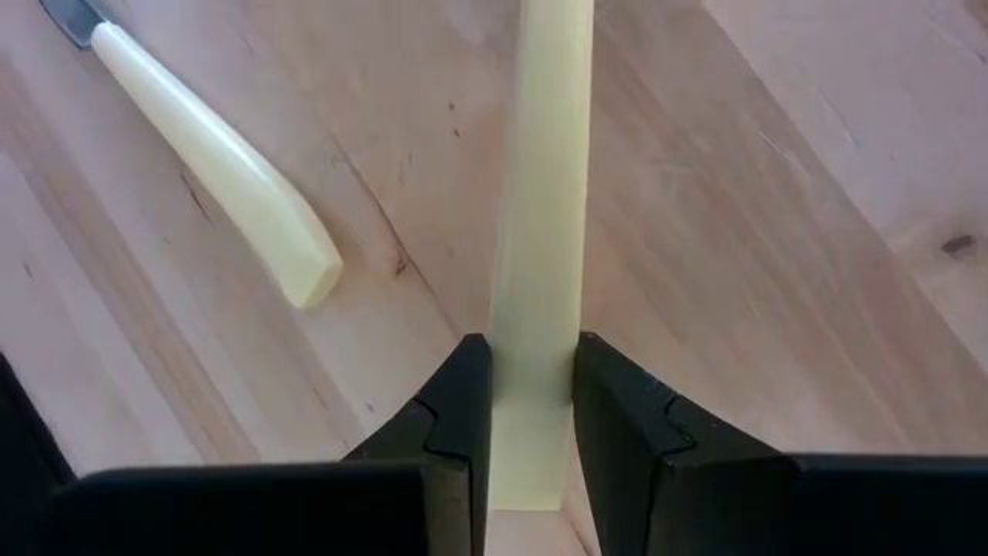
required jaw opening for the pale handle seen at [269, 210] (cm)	2
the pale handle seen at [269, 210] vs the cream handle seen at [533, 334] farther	pale handle
